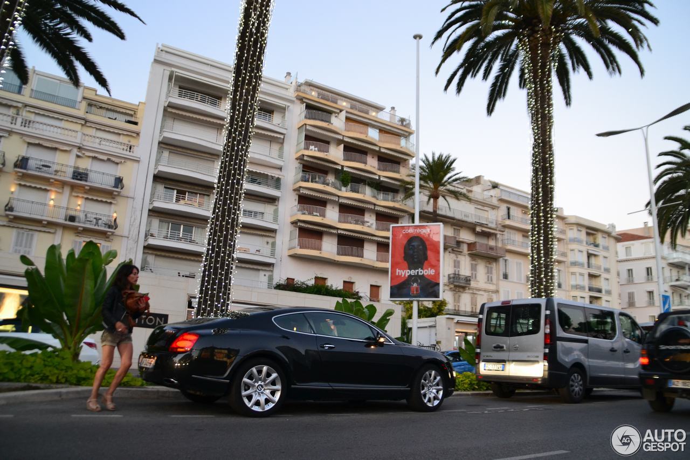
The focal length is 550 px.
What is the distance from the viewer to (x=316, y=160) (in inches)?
1636

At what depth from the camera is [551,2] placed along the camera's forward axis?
15.3 metres

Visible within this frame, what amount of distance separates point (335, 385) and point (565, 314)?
228 inches

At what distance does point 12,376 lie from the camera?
24.8 ft

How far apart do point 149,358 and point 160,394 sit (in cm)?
149

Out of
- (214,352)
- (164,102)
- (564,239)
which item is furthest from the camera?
(564,239)

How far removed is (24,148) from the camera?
31734 mm

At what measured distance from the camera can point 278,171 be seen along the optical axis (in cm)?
4041

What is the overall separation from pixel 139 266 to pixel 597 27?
27.7m

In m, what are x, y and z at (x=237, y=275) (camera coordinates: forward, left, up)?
(37.09, 7.28, -3.08)

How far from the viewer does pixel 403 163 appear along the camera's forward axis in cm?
4712

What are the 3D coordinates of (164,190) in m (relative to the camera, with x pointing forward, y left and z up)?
(35.72, 11.85, 2.58)

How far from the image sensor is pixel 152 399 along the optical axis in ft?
26.5

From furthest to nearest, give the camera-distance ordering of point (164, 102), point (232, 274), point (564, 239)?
point (564, 239) > point (164, 102) > point (232, 274)

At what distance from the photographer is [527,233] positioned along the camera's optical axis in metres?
55.6

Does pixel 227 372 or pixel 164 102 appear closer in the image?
pixel 227 372

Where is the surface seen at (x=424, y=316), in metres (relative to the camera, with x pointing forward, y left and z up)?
(43.25, -6.31, -6.84)

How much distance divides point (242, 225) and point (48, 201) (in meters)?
12.1

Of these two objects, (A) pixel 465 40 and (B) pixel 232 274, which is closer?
(B) pixel 232 274

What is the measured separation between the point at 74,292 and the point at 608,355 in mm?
10621

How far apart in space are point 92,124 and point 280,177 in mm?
12777

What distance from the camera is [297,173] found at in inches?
1617

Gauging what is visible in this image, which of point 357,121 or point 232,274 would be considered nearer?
point 232,274
